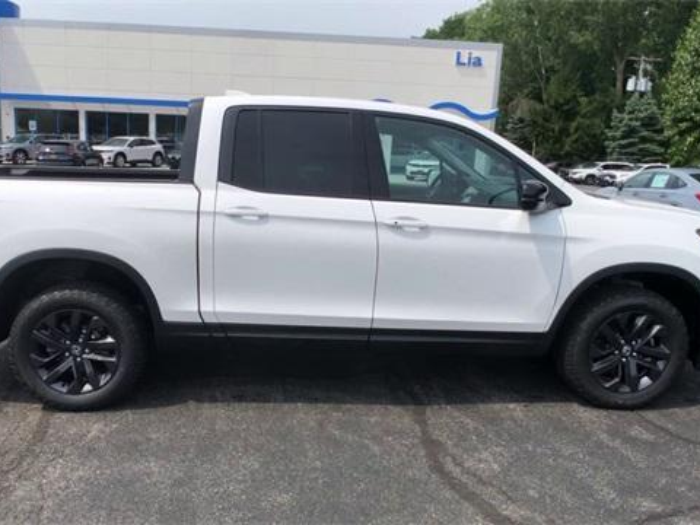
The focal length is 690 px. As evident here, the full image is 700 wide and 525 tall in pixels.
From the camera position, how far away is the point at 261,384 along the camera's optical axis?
15.2 ft

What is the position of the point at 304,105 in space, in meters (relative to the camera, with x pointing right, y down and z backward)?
(-0.28, -0.95, -4.14)

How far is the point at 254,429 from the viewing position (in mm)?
3939

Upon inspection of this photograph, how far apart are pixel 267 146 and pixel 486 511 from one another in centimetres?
231

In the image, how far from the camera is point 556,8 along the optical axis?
55.3 m

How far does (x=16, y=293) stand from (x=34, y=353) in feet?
1.28

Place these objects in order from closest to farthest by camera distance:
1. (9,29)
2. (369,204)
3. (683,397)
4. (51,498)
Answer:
1. (51,498)
2. (369,204)
3. (683,397)
4. (9,29)

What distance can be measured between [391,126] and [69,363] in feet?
7.90

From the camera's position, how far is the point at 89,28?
38.5m

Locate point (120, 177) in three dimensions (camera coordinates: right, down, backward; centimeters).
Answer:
(-155, -58, -457)

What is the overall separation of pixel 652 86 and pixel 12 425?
2431 inches

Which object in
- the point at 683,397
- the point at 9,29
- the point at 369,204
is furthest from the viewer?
the point at 9,29

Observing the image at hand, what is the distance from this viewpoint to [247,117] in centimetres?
408

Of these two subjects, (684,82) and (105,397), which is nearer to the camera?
(105,397)

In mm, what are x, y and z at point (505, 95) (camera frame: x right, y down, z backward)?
(14677, -15826, -65814)

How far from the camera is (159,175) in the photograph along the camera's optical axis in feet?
16.1

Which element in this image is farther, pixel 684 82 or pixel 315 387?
pixel 684 82

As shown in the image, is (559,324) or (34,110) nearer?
(559,324)

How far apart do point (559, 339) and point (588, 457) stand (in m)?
0.86

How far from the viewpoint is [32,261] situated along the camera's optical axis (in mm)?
3850

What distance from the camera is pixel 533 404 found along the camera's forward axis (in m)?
4.50

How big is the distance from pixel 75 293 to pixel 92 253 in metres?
0.29

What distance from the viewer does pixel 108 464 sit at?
11.4ft
